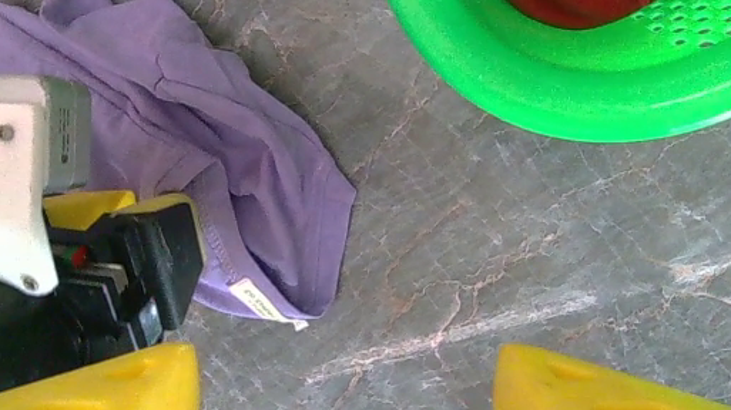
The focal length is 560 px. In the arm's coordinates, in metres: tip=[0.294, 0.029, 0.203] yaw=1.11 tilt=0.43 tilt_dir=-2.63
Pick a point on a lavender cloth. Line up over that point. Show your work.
Lavender cloth: pixel (185, 123)
Spot straight below the gripper: (485, 154)
Error right in the image ≈ -0.153 m
Error up in the image ≈ 0.010 m
Image right, in the arm's axes = (cos(yaw), sin(yaw)) = (cos(1.11), sin(1.11)) = (0.445, 0.896)
Image up, in the arm's axes = (-sin(yaw), cos(yaw)) = (-0.896, 0.445)
Move = error right × image right + error up × image up = -0.153 × (0.445, 0.896) + 0.010 × (-0.896, 0.445) = (-0.077, -0.133) m
Target = tip + move = (0.294, 0.029) + (-0.077, -0.133) = (0.217, -0.104) m
Distance to move = √((-0.077)² + (-0.133)²) = 0.154 m
Already lined up (within 0.02 m)? 0.154 ≥ 0.02, so no
